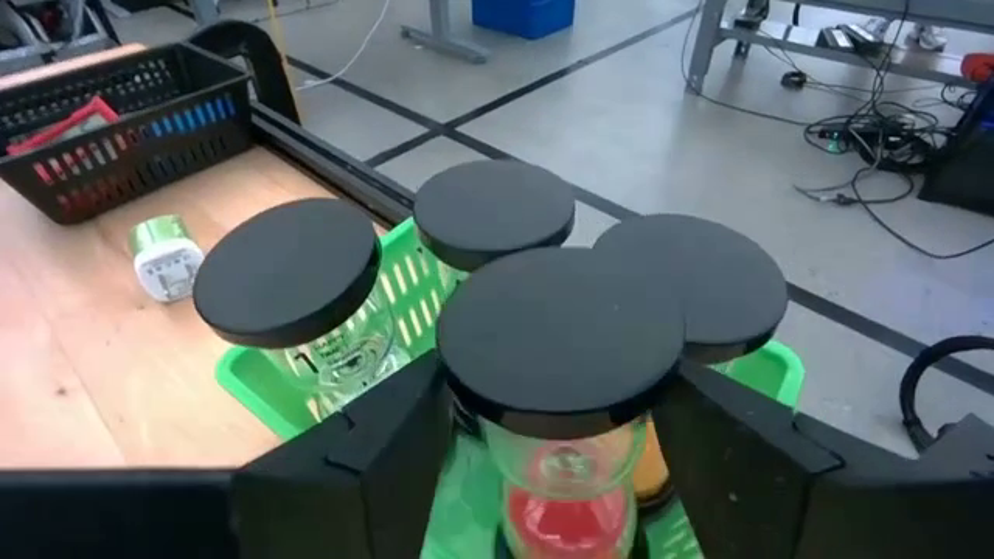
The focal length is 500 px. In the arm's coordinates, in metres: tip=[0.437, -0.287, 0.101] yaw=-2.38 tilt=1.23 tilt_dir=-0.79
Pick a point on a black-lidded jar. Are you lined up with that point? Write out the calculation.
Black-lidded jar: pixel (563, 336)
Where the gripper would land if lowered vertically: (548, 368)
Gap right in the picture ≈ 0.001 m
Gap up in the picture ≈ -0.012 m, ignoring height (the point only appears above the landing spot because of the viewpoint)
Picture right, in the arm's axes = (cos(yaw), sin(yaw)) = (cos(-2.38), sin(-2.38)) = (-0.724, -0.690)
Picture up, in the arm's axes = (-sin(yaw), cos(yaw)) = (0.690, -0.724)
Move = gap right · picture right + gap up · picture up = 0.001 · (-0.724, -0.690) + (-0.012) · (0.690, -0.724) = (-0.009, 0.008) m
Target = tip + move = (0.437, -0.287) + (-0.009, 0.008) = (0.428, -0.279) m
Length of the move = √((-0.009)² + 0.008²) = 0.012 m
Lined up (within 0.02 m)? 0.012 < 0.02, so yes
